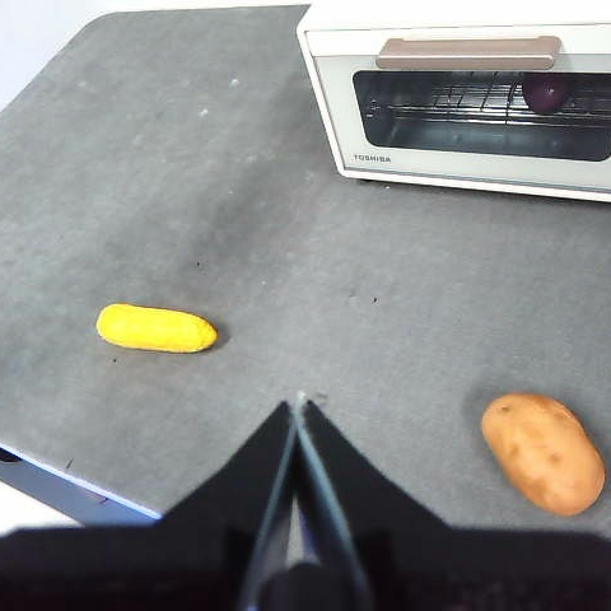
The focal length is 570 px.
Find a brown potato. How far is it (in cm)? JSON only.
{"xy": [542, 452], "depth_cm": 38.2}
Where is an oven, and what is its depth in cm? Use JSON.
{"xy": [504, 96], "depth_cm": 48.0}
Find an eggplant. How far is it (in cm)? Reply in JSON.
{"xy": [542, 91], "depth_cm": 46.2}
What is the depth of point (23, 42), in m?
1.25
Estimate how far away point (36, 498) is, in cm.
53.4
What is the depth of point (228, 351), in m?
0.57
